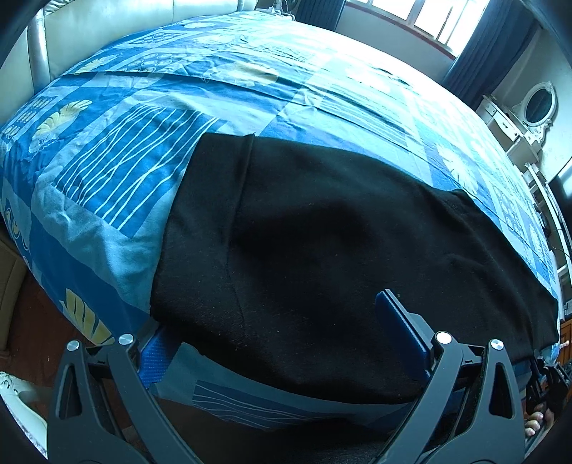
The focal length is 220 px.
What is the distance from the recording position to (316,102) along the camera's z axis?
27.8 cm

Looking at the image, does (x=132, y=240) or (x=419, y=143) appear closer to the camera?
(x=132, y=240)

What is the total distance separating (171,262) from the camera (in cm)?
10.2

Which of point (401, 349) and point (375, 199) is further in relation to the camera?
point (375, 199)

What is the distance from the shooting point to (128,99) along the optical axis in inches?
8.30

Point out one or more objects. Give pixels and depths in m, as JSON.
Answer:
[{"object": "blue patterned sheet", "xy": [125, 171], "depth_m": 0.155}, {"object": "pants", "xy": [321, 232], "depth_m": 0.136}]

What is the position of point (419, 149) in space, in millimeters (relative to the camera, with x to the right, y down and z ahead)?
(214, -131, 288)

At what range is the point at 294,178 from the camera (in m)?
0.150

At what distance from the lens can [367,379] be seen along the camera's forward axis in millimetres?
101

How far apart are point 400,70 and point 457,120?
388mm

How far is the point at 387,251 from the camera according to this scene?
0.460 ft

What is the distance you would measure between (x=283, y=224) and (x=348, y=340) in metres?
0.079

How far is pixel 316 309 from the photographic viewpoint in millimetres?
118

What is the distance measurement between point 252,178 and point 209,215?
0.129 feet

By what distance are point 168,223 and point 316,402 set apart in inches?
6.36

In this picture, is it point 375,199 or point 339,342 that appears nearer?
point 339,342

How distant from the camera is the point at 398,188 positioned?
0.565 ft

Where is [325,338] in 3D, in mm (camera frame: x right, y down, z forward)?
(22, 60, 111)
